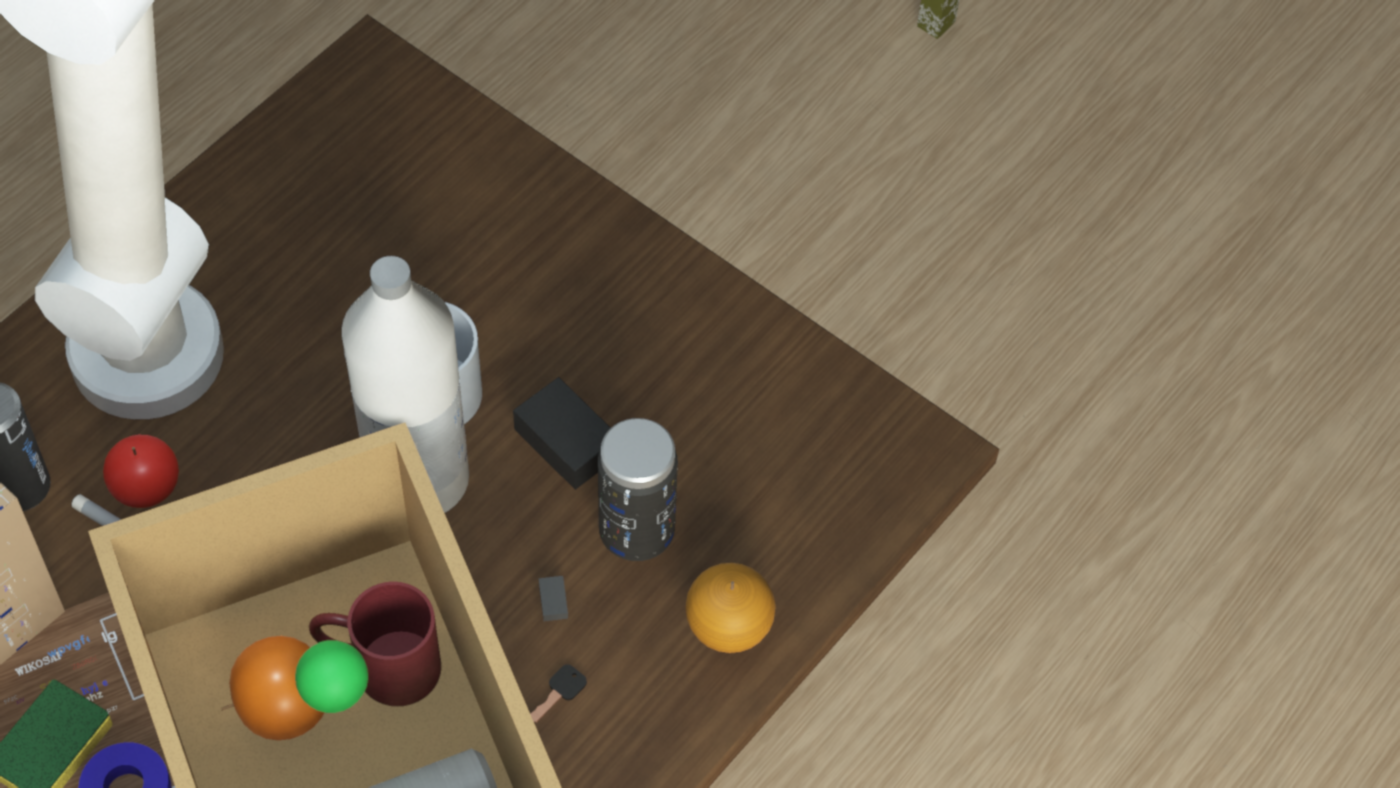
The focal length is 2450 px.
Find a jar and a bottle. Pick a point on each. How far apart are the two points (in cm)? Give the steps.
Jar: pixel (637, 489), depth ~ 198.8 cm
Bottle: pixel (408, 372), depth ~ 190.8 cm
Gap in the image plane ~ 20.0 cm
Depth gap = 198.8 - 190.8 = 8.0 cm
Straight-line distance = sqrt(gap in the image plane**2 + depth gap**2) = sqrt(20.0**2 + 8.0**2) = 21.5 cm
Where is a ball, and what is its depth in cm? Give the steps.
Pixel: (331, 676)
Edge pixels: (295, 676), (367, 676)
Size in pixels = 367 - 295 = 72 px
Physical size ~ 5.5 cm
Depth = focal length * physical size / size in pixels = 2450 * 5.5 / 72 = 187.2 cm
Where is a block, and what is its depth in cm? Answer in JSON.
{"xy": [553, 598], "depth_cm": 205.9}
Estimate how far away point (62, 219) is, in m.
3.163
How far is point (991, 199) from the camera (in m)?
3.223
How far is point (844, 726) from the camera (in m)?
2.819
